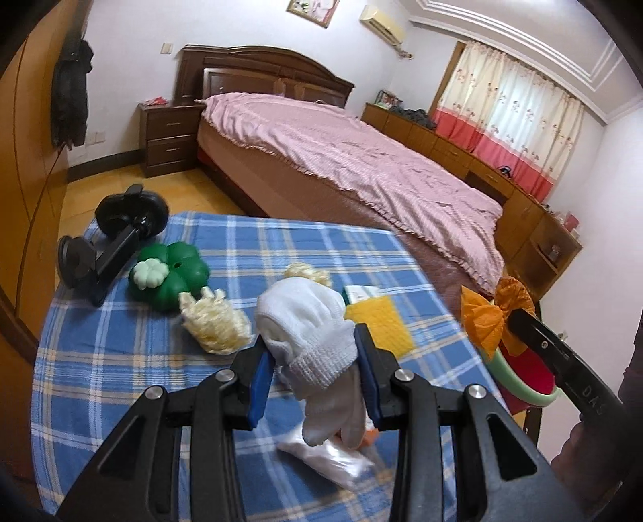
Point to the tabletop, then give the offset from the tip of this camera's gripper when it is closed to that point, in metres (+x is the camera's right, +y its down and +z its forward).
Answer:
[121, 361], offset (-0.183, 0.054, 0.031)

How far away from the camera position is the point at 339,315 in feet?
0.34

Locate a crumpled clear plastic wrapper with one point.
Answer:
(334, 458)

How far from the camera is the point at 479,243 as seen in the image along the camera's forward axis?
71.5 cm

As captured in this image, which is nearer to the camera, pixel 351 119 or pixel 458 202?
pixel 458 202

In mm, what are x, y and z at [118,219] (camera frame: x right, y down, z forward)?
(-248, -58, 229)

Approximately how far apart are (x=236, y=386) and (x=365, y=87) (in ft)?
12.07

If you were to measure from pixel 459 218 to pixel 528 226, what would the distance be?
203.7cm

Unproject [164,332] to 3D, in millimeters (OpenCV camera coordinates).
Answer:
(-151, 66, 202)

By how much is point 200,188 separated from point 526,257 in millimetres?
2957

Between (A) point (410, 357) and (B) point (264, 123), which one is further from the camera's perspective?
(B) point (264, 123)

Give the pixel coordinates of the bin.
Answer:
(523, 386)

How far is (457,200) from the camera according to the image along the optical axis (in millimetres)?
1162

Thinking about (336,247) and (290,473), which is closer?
(290,473)

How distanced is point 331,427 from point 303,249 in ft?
0.94

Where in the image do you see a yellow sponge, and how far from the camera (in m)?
(382, 321), 0.257 m

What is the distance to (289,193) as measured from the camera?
3.380 feet

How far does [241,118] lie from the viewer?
48.69 inches

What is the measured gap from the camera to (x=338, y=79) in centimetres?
224.8

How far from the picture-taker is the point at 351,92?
261.3 cm

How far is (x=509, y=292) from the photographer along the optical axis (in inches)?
5.90
